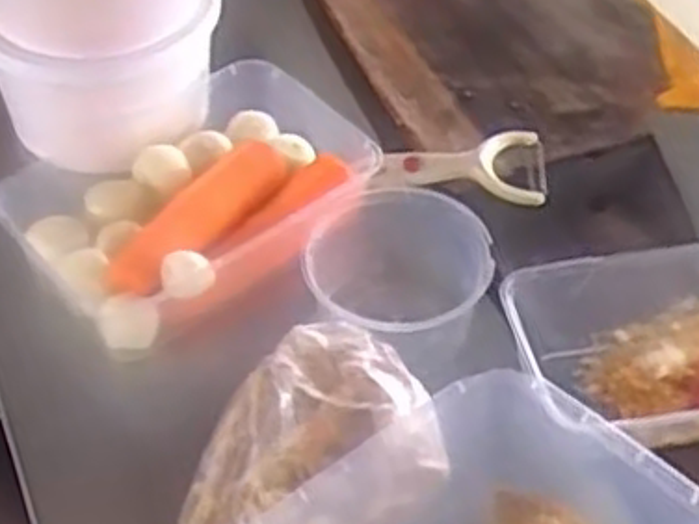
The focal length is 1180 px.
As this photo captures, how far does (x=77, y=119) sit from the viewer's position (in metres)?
0.796

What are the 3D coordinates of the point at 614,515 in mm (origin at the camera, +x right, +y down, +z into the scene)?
(155, 148, 692)

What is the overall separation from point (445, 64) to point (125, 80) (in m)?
0.261

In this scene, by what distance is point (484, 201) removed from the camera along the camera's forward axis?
0.811m

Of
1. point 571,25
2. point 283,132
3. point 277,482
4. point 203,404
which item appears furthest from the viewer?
point 571,25

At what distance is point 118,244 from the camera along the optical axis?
761 millimetres

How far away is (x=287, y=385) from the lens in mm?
651

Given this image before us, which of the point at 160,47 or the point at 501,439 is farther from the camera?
the point at 160,47

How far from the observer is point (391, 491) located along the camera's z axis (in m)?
0.620

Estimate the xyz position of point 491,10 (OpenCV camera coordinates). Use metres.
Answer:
(0.115, -0.204, 0.953)

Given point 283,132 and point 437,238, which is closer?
point 437,238

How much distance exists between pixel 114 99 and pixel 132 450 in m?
0.235

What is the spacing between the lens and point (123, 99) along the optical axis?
788mm

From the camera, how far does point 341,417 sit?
64.2 centimetres

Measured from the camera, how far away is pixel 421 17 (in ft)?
3.179

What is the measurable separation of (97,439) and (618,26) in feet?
1.748

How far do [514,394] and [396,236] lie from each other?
158 millimetres

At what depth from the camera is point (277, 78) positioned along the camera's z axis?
832 millimetres

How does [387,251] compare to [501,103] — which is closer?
[387,251]

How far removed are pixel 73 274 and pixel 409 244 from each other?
215 mm

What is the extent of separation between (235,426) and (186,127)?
0.888ft

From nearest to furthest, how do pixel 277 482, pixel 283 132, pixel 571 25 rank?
pixel 277 482 → pixel 283 132 → pixel 571 25

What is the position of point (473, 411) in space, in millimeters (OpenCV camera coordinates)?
(68, 82, 647)
